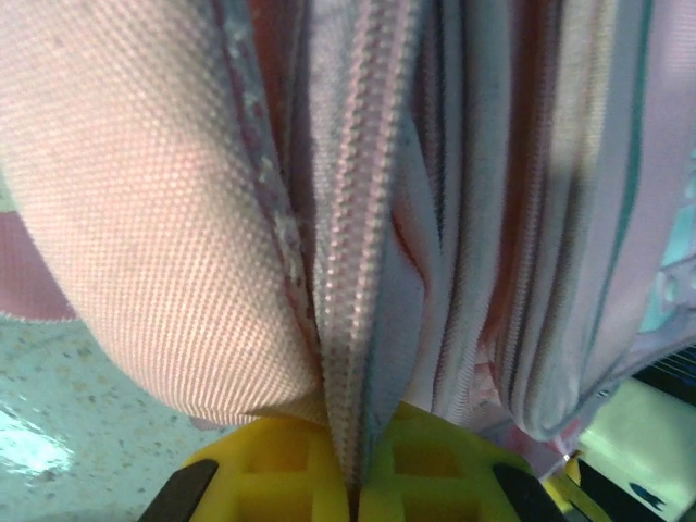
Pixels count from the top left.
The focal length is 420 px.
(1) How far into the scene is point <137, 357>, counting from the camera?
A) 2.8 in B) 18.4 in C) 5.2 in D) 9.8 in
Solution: A) 2.8 in
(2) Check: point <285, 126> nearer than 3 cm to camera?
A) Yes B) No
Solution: B) No
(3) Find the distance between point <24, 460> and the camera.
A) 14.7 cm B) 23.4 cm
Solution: A) 14.7 cm
